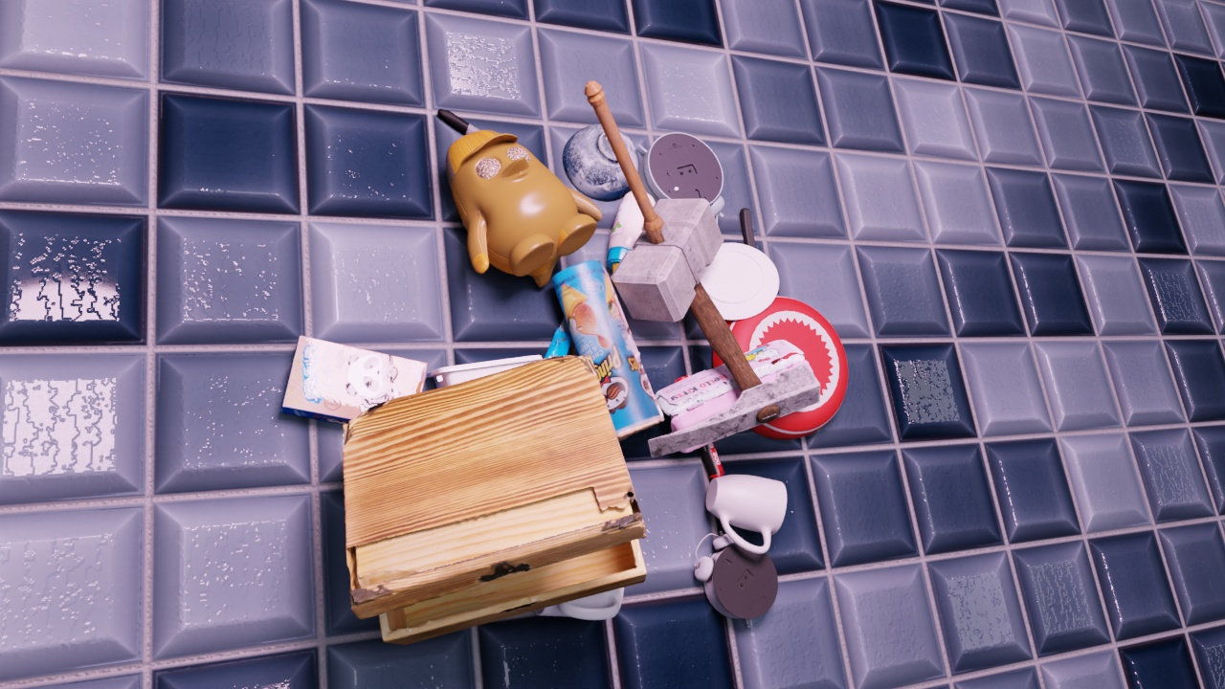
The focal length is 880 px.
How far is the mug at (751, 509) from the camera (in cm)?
114.0
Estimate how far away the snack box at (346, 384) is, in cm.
102.4
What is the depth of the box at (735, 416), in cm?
116.1
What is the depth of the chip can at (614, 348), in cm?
113.9
